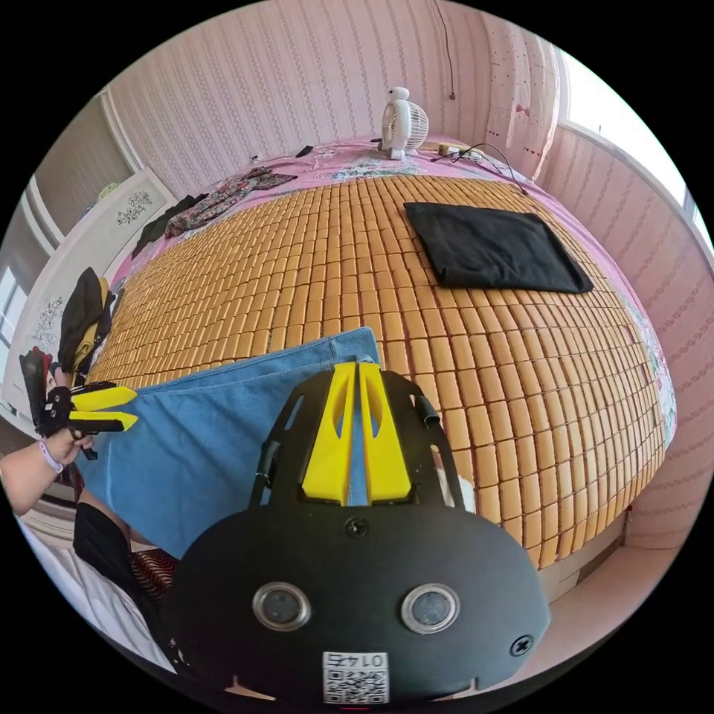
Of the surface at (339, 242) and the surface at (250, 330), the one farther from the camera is the surface at (339, 242).
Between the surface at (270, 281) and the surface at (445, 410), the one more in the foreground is the surface at (445, 410).
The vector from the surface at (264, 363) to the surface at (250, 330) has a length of 6.9 cm.
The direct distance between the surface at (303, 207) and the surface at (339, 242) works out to 21.4 cm.
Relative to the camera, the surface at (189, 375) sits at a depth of 24.2 cm.
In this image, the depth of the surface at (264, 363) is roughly 22.7 cm.
